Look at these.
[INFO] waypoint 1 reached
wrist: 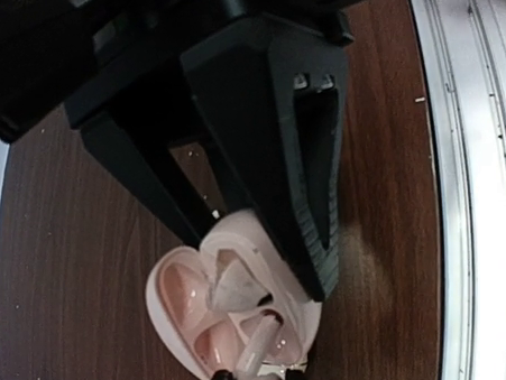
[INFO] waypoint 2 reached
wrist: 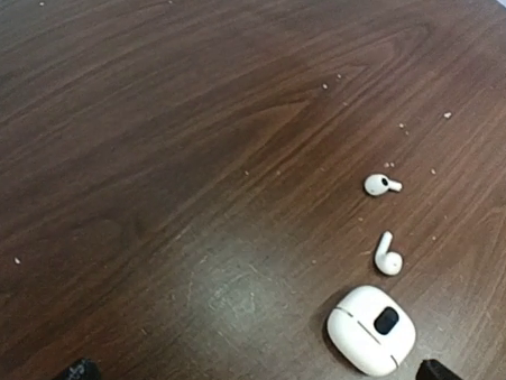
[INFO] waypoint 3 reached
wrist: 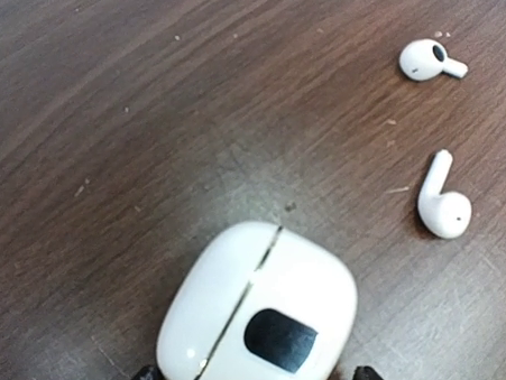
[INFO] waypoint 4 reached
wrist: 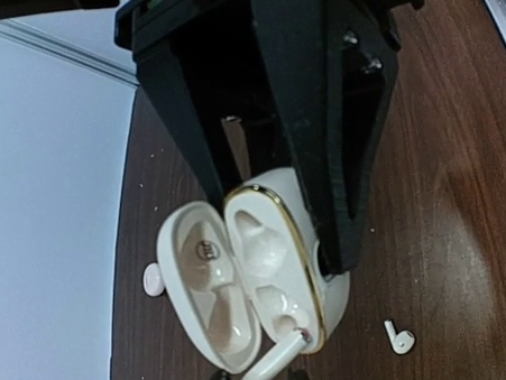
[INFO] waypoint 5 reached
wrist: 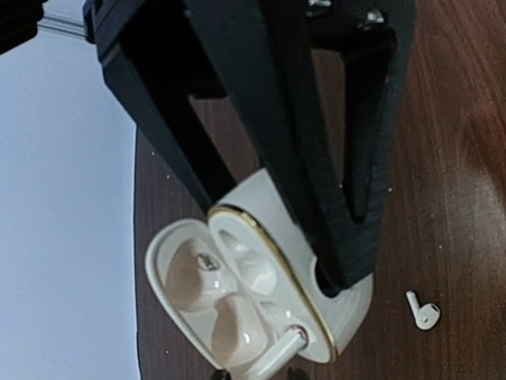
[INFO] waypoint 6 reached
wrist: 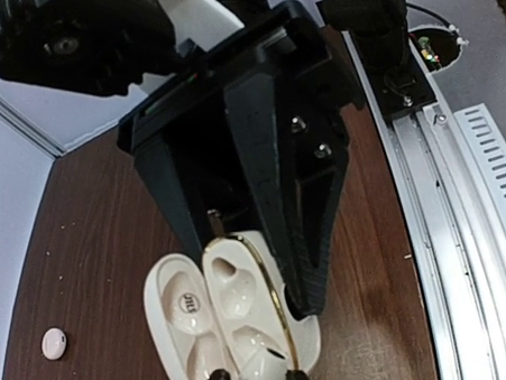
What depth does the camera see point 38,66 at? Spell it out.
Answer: three inches
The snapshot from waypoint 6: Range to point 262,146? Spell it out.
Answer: five inches
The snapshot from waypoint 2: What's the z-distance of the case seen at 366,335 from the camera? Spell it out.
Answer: eight inches
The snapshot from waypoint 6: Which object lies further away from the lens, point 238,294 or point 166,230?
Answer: point 166,230
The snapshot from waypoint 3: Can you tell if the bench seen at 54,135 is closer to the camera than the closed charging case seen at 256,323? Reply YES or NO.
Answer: NO
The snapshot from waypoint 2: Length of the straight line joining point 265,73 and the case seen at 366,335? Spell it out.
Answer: nine inches
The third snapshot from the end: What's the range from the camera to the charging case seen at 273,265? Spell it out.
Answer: four inches
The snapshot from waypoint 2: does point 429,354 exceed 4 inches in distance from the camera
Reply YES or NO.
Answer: YES
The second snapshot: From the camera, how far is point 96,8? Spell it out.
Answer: fourteen inches
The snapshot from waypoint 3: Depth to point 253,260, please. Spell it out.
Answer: four inches
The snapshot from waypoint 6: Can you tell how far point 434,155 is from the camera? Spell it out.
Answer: fourteen inches
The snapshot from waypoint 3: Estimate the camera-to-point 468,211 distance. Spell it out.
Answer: four inches
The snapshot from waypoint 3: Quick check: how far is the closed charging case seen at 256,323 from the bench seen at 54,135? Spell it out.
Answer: four inches
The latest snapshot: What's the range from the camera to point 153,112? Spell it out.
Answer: six inches
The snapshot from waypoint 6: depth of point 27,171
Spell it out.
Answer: thirty-one inches
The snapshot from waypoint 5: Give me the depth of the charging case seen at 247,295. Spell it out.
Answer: four inches
